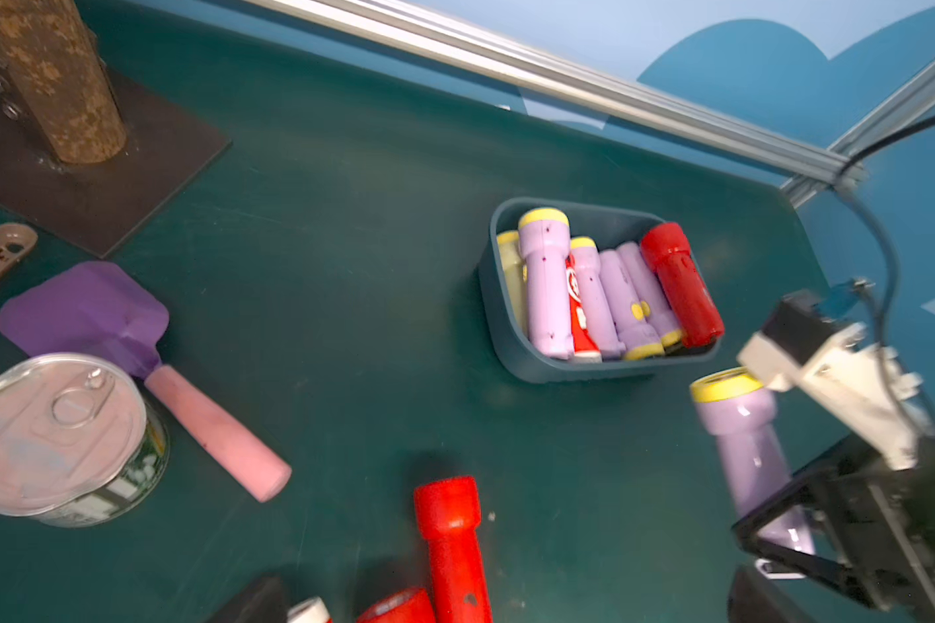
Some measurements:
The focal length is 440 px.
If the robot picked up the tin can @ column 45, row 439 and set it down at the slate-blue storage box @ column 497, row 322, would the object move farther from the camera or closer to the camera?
farther

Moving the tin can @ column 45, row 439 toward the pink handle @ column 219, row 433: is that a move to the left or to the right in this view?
right

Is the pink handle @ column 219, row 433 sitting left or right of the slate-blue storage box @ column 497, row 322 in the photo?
left

